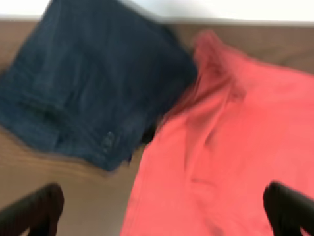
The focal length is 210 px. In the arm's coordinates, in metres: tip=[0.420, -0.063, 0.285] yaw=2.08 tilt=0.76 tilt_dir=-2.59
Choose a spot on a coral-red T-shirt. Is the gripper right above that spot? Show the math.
Coral-red T-shirt: pixel (268, 130)
Where the gripper would land: (169, 187)
Offset right in the image ≈ 0.182 m
Offset up in the image ≈ 0.100 m
Image right, in the arm's axes = (cos(yaw), sin(yaw)) = (cos(2.08), sin(2.08)) = (-0.487, 0.873)
Image up, in the arm's axes = (-sin(yaw), cos(yaw)) = (-0.873, -0.487)
Move = offset right × image right + offset up × image up = 0.182 × (-0.487, 0.873) + 0.100 × (-0.873, -0.487) = (-0.176, 0.110) m
New position = tip + move = (0.420, -0.063) + (-0.176, 0.110) = (0.244, 0.047) m
Length of the move = √((-0.176)² + 0.110²) = 0.208 m
Lined up (within 0.02 m)? 0.208 ≥ 0.02, so no
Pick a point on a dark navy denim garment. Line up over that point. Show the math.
Dark navy denim garment: pixel (84, 84)
Where the gripper would land: (169, 187)
Offset right in the image ≈ -0.132 m
Offset up in the image ≈ 0.149 m
Image right, in the arm's axes = (cos(yaw), sin(yaw)) = (cos(2.08), sin(2.08)) = (-0.487, 0.873)
Image up, in the arm's axes = (-sin(yaw), cos(yaw)) = (-0.873, -0.487)
Move = offset right × image right + offset up × image up = -0.132 × (-0.487, 0.873) + 0.149 × (-0.873, -0.487) = (-0.066, -0.188) m
New position = tip + move = (0.420, -0.063) + (-0.066, -0.188) = (0.354, -0.251) m
Length of the move = √((-0.066)² + (-0.188)²) = 0.199 m
Already lined up (within 0.02 m)? 0.199 ≥ 0.02, so no
